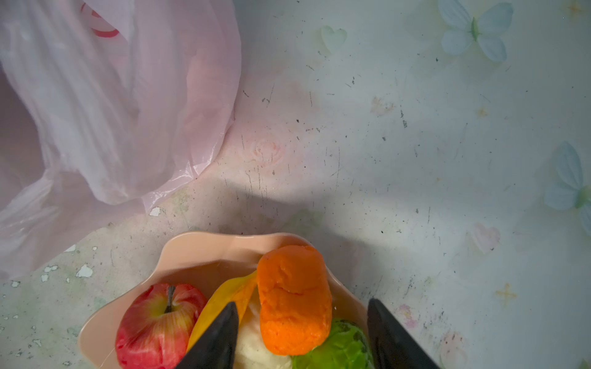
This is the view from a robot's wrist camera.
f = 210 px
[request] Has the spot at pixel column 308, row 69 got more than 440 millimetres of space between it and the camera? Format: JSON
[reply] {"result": false}
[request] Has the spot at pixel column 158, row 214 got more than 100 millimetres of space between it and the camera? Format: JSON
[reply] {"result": true}
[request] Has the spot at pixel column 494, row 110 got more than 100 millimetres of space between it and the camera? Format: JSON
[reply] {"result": true}
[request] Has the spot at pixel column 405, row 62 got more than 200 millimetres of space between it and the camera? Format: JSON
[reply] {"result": true}
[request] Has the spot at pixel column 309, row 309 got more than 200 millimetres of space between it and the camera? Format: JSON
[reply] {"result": false}
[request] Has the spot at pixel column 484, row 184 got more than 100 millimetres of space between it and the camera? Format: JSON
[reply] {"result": true}
